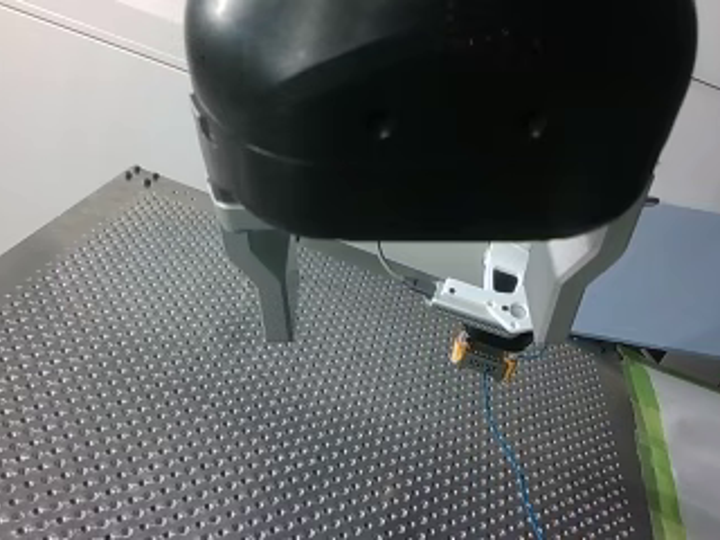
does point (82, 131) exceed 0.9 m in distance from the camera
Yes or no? Yes
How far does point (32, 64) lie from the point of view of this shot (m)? 1.524
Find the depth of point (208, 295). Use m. 0.851
